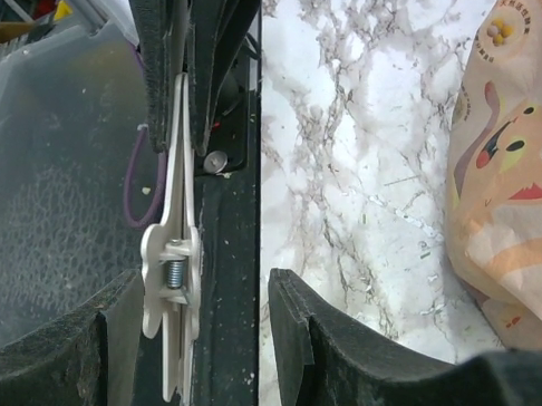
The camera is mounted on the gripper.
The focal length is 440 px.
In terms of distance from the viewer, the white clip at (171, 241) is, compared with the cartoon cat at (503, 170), closer.
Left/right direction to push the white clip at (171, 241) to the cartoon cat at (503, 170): right.
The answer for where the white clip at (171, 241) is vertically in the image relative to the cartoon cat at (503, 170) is down.
